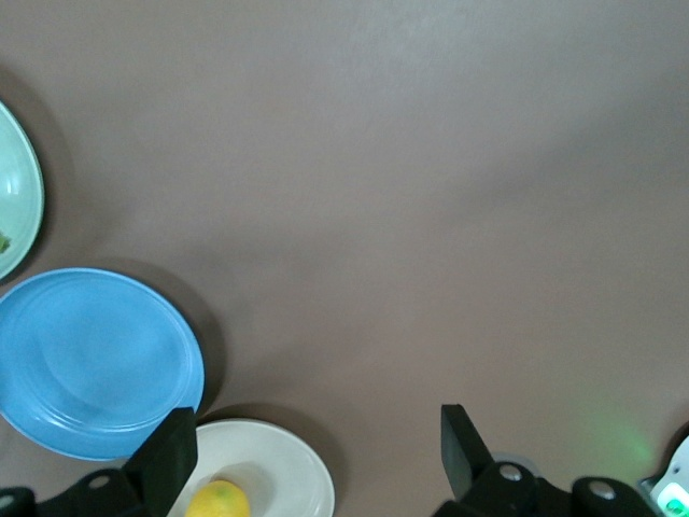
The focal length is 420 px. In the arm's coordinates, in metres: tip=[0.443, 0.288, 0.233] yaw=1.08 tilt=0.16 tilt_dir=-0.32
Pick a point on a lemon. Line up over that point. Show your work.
Lemon: pixel (218, 501)
Spot straight below the gripper: (326, 262)
Offset right in the picture ≈ -0.107 m
Offset up in the picture ≈ -0.225 m
Picture right, in the arm's axes = (cos(yaw), sin(yaw)) = (cos(1.08), sin(1.08)) = (0.471, 0.882)
Picture up, in the arm's axes = (-sin(yaw), cos(yaw)) = (-0.882, 0.471)
Move = offset right × picture right + offset up × picture up = -0.107 × (0.471, 0.882) + (-0.225) × (-0.882, 0.471) = (0.148, -0.200) m
Target = tip + move = (0.443, 0.288) + (0.148, -0.200) = (0.591, 0.088) m
Distance to move = √(0.148² + (-0.200)²) = 0.249 m
Lined up before moving (within 0.02 m)? 0.249 ≥ 0.02, so no
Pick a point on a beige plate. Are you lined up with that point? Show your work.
Beige plate: pixel (292, 474)
Spot straight below the gripper: (326, 262)
Offset right in the picture ≈ -0.039 m
Offset up in the picture ≈ -0.226 m
Picture right, in the arm's axes = (cos(yaw), sin(yaw)) = (cos(1.08), sin(1.08)) = (0.471, 0.882)
Picture up, in the arm's axes = (-sin(yaw), cos(yaw)) = (-0.882, 0.471)
Move = offset right × picture right + offset up × picture up = -0.039 × (0.471, 0.882) + (-0.226) × (-0.882, 0.471) = (0.181, -0.141) m
Target = tip + move = (0.443, 0.288) + (0.181, -0.141) = (0.624, 0.147) m
Distance to move = √(0.181² + (-0.141)²) = 0.229 m
Lined up (within 0.02 m)? 0.229 ≥ 0.02, so no
